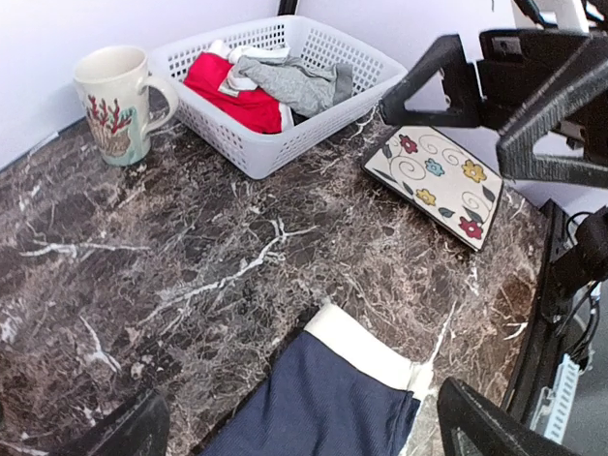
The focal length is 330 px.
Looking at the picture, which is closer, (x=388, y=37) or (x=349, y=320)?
(x=349, y=320)

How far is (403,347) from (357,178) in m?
0.239

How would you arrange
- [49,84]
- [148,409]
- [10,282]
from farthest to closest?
1. [49,84]
2. [10,282]
3. [148,409]

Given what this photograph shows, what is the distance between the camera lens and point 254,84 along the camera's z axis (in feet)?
1.488

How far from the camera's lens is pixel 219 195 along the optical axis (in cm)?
39.6

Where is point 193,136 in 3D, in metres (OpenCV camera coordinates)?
(-0.159, -0.133, 0.450)

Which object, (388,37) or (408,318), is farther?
(388,37)

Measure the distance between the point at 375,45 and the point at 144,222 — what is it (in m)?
0.598

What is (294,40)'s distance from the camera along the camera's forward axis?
581 mm

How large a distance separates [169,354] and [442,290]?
1.038 feet

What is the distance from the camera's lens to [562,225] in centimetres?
52.8

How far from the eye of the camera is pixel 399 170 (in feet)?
1.569

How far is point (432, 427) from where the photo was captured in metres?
0.281

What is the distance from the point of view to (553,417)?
29.5 cm

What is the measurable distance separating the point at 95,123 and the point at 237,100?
8.10 inches

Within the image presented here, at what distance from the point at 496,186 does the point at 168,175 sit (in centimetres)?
52.2

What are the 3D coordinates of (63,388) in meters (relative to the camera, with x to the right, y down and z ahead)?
(-0.225, 0.151, 0.229)

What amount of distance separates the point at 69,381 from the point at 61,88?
41.9 centimetres

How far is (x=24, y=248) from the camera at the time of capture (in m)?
0.294

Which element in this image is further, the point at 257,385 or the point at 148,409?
the point at 257,385

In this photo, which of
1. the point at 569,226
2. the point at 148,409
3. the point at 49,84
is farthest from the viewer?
the point at 569,226

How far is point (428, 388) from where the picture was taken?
30.2 centimetres

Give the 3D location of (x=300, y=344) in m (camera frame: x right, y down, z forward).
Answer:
(-0.003, 0.106, 0.291)
